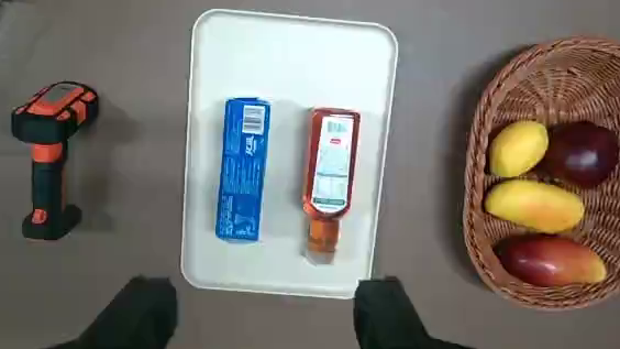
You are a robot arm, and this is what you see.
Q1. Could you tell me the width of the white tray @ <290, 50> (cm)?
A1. 27.0 cm

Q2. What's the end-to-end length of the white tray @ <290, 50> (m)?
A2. 0.384 m

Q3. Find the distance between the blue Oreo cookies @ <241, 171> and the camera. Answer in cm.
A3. 52.1 cm

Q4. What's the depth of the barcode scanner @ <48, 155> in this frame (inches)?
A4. 19.8 in

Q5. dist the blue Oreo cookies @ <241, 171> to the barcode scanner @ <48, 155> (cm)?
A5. 22.8 cm

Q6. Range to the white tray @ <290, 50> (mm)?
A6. 554 mm

